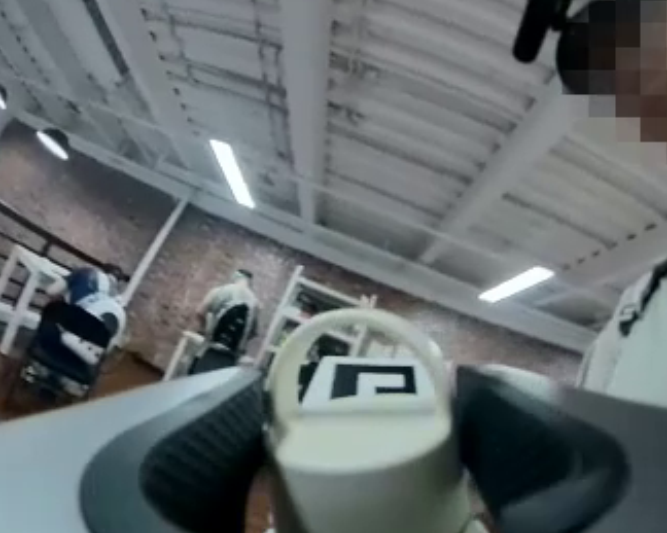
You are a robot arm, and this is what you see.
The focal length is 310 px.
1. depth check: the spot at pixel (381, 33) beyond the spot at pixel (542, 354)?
No
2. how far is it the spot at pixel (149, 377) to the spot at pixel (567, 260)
4.88 m
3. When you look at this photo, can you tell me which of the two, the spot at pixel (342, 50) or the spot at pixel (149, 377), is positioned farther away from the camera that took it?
The spot at pixel (149, 377)
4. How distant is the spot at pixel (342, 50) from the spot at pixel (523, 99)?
1.23 m
